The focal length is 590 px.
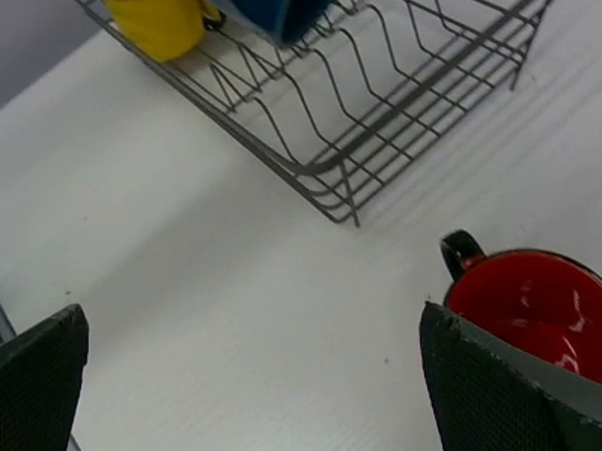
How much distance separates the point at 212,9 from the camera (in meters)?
0.59

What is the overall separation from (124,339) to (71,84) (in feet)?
1.13

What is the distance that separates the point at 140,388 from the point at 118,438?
38 mm

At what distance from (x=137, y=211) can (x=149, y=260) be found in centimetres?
5.8

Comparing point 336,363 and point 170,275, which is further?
point 170,275

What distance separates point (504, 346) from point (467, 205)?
0.35 metres

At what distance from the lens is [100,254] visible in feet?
1.68

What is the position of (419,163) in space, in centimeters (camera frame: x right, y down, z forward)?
(9.4, -5.0, 48.0)

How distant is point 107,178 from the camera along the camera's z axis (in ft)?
1.84

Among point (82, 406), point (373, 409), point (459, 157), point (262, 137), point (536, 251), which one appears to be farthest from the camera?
point (262, 137)

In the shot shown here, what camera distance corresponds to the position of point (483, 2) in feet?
1.74

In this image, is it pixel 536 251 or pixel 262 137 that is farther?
pixel 262 137

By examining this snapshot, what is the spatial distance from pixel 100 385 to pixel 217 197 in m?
0.18

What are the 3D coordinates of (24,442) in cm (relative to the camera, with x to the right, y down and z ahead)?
(-5.1, 4.0, 10.4)

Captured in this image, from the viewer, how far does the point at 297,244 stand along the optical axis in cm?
46.7

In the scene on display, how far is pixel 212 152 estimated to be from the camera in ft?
1.79

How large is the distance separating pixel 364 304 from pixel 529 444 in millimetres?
334

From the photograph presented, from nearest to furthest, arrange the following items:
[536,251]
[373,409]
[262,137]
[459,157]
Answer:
[536,251]
[373,409]
[459,157]
[262,137]

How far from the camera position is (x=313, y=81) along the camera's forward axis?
0.56m

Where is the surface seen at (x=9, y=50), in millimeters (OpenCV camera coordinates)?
(-356, -215, 698)

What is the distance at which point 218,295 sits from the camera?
0.46 m

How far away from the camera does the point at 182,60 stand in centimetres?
61.8

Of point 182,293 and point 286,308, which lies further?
point 182,293
